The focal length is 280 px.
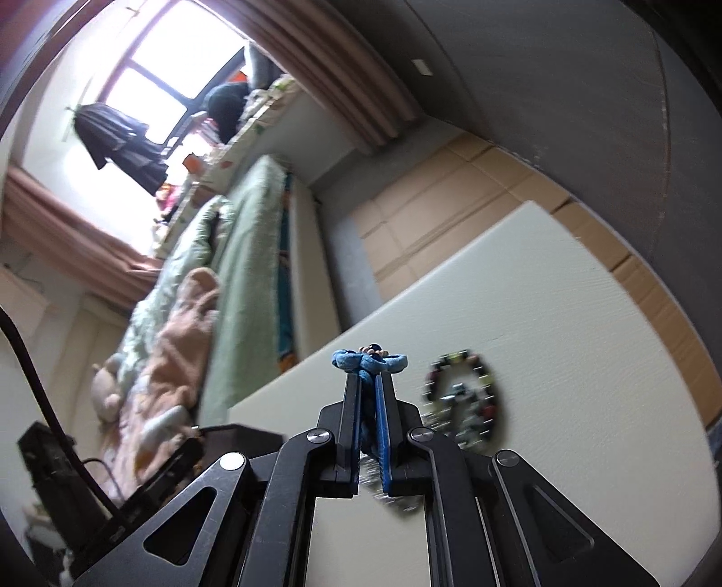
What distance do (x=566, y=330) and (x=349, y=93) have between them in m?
1.449

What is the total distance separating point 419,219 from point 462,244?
236mm

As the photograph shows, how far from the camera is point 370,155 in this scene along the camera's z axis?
144.9 centimetres

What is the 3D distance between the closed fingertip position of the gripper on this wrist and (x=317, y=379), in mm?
146

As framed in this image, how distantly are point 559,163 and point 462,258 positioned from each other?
26.48 inches

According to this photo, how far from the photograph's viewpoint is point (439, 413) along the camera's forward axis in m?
0.171

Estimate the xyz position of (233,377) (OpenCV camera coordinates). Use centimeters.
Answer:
(-21.1, 10.7, 40.4)

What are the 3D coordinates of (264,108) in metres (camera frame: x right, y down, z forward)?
(-0.558, -1.117, 1.160)

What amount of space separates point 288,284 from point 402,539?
2.257 feet

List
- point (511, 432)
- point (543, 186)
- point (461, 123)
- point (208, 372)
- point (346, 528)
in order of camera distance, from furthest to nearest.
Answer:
1. point (461, 123)
2. point (543, 186)
3. point (208, 372)
4. point (346, 528)
5. point (511, 432)

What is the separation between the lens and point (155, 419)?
35.5 centimetres

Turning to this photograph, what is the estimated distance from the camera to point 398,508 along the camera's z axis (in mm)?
158

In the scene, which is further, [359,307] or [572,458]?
[359,307]

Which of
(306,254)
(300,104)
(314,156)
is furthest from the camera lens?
(314,156)

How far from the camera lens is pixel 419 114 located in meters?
1.279

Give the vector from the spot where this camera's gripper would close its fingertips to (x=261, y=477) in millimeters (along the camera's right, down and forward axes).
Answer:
(-30, 9, -66)

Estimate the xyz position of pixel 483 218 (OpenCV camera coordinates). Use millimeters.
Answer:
(365, -285, 773)

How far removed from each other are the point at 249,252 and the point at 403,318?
0.547 metres

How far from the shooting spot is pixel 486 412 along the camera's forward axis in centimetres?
15.0

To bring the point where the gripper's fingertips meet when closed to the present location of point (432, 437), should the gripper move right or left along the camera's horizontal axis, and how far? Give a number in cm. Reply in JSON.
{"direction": "right", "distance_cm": 1.9}

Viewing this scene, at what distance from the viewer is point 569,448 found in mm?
111

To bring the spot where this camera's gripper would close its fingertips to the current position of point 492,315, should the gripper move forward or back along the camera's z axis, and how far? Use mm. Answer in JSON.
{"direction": "forward", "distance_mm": 51}

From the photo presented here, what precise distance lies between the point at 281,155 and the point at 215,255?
0.948 m

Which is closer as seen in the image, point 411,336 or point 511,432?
point 511,432

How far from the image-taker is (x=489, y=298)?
0.187m

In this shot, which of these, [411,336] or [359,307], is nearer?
[411,336]

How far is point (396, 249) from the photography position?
96.1 centimetres
